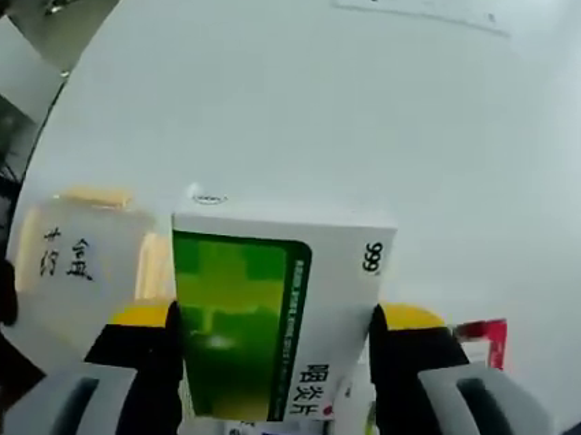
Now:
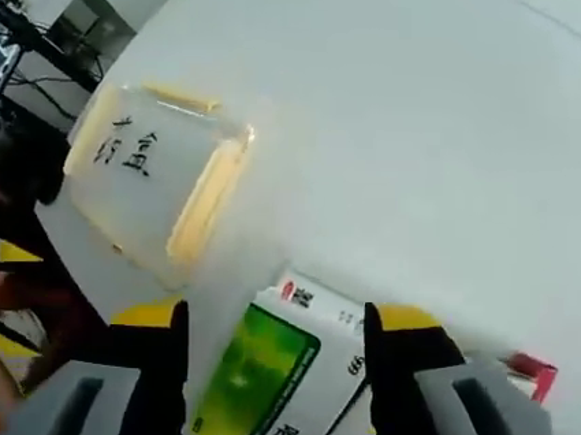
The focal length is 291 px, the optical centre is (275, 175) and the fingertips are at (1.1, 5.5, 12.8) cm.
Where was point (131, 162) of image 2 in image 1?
[74, 269]
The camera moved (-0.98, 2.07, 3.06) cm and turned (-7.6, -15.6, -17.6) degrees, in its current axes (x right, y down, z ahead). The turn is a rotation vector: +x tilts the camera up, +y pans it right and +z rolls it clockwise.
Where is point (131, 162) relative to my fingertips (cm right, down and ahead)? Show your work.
Same point in image 1: (74, 269)
Lens distortion: too large to triangulate
Depth ≈ 28.7 cm
Right of the camera ≈ -15.6 cm
Down from the camera ≈ -1.5 cm
Offset = (right, down, depth) - fingertips = (-15.6, -1.5, 28.7) - (1.1, 5.5, 12.8) = (-16.7, -7.0, 15.9) cm
Between the fingers? no
